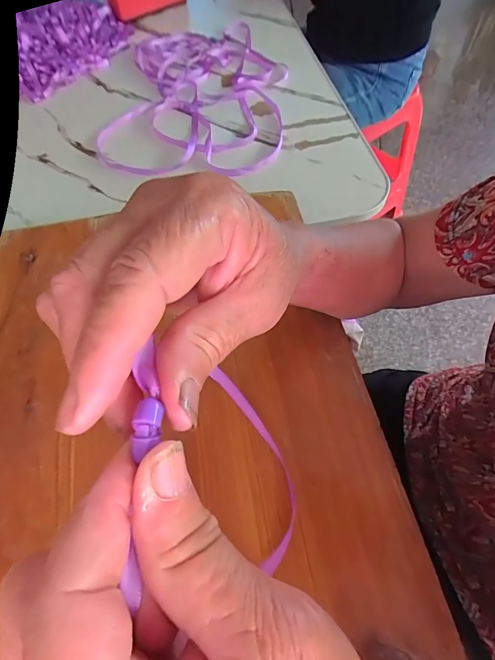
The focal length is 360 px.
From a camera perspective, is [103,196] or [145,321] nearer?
[145,321]

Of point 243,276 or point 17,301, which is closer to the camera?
point 243,276

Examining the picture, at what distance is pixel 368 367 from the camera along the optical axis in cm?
110.8

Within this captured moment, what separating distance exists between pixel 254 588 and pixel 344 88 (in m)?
1.047

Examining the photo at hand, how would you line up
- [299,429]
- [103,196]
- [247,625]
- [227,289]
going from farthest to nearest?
[103,196], [299,429], [227,289], [247,625]

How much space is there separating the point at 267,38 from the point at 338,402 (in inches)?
32.40

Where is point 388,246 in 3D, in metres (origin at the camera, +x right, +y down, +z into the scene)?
(0.111, -0.066, 0.287)

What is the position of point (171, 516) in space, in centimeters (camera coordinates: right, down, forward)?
(-2.0, 4.9, 9.5)

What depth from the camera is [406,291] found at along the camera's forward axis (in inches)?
12.73

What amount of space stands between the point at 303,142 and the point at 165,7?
549 millimetres

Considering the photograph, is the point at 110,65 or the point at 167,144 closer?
the point at 167,144

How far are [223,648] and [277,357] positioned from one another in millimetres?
220

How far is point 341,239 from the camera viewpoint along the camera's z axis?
259 mm

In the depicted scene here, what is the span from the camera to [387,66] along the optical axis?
2.726 ft

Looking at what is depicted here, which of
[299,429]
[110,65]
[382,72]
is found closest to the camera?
[299,429]

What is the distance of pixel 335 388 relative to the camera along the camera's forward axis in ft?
0.943

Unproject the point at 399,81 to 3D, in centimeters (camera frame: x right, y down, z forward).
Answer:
(35.9, -58.6, 85.6)

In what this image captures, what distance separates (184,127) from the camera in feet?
1.785

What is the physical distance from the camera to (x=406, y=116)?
1.029 metres

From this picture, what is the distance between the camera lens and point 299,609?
0.091m

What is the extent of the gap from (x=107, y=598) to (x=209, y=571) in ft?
0.077

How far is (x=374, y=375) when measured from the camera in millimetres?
557

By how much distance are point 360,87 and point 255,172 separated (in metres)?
0.570
